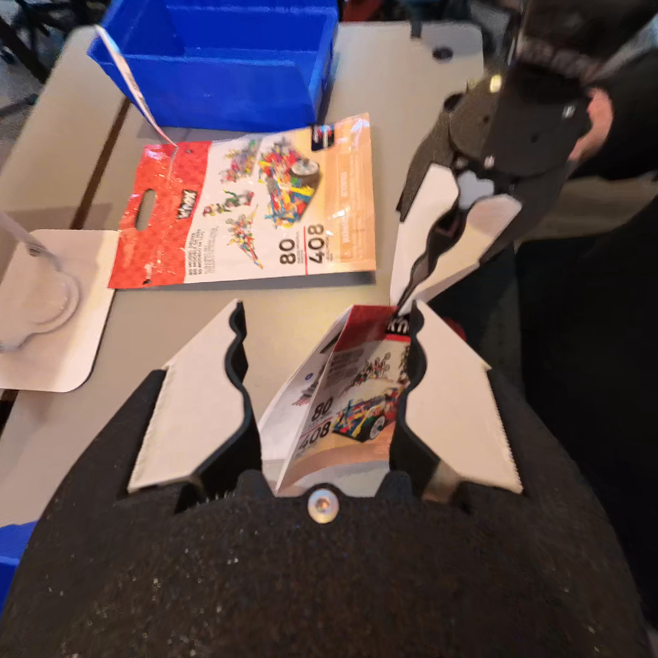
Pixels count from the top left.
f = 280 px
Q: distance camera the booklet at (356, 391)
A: 21.7 centimeters
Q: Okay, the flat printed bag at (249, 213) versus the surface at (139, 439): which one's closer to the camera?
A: The surface at (139, 439)
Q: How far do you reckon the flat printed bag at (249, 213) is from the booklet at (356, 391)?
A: 28.2 centimeters
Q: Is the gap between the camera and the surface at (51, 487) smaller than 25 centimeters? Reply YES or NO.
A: NO
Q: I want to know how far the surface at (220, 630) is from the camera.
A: 3.8 centimeters
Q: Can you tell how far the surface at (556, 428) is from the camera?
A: 26.2 centimeters
